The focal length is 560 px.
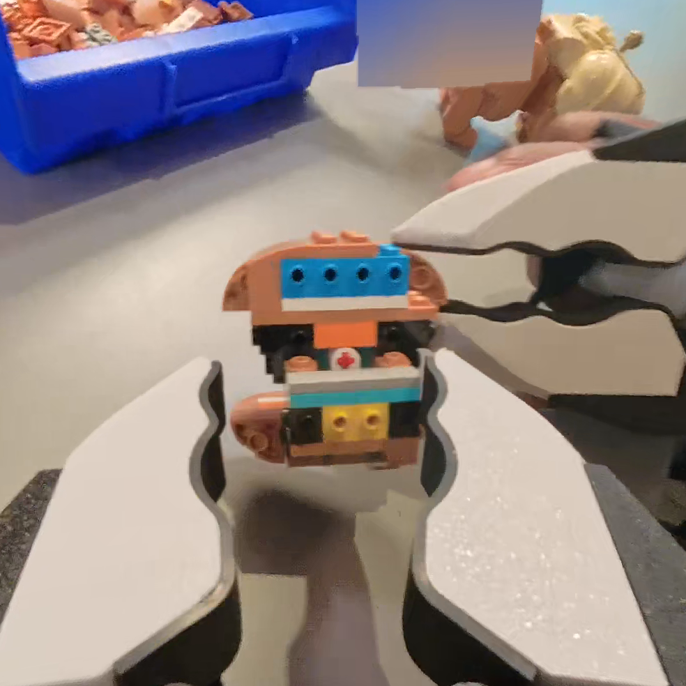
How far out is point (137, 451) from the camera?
0.305 ft

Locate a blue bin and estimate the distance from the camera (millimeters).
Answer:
(165,72), 236 millimeters

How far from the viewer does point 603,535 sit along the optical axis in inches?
3.07

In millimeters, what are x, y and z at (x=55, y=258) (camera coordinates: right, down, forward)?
(-111, -30, 217)

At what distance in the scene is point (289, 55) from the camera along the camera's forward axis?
28.9 cm

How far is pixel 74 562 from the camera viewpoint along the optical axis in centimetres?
7.1

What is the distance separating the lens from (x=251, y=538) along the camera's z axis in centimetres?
17.3

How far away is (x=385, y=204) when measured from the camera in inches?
12.35

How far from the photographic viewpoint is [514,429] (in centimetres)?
10.0

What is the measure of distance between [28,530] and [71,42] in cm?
28.2

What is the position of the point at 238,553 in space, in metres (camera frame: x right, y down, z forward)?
(-0.033, 0.067, 0.169)

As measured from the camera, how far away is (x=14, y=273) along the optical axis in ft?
0.677
